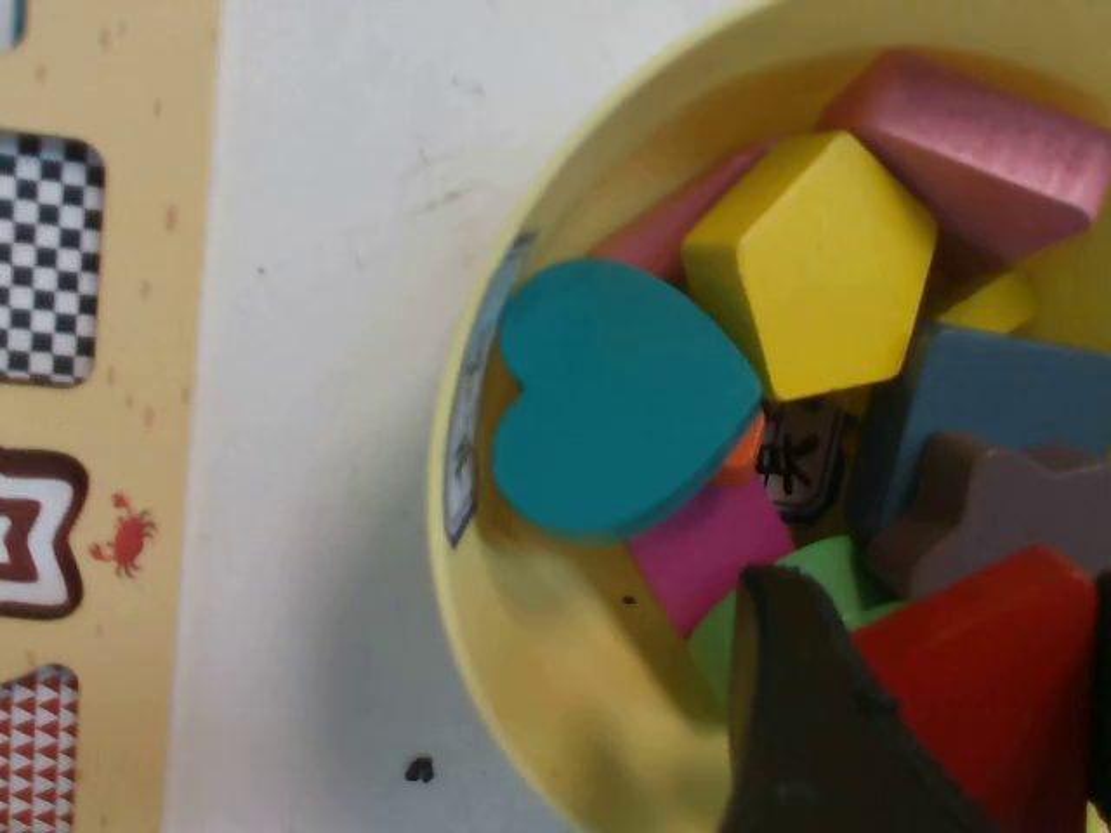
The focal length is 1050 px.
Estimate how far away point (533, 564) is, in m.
0.159
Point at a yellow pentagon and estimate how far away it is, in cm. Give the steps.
Position in the image: (808, 264)
Edge pixels: (736, 186), (902, 358)
Apparent span = √((902 − 736)² + (358 − 186)²) = 239 px
Physical span ≈ 3.3 cm
Depth = focal length × physical span / apparent span = 1050 × 3.3 / 239 = 14.5 cm
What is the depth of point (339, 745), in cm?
17.1
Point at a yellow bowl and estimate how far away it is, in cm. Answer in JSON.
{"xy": [584, 684], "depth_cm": 15.4}
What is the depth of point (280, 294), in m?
0.154
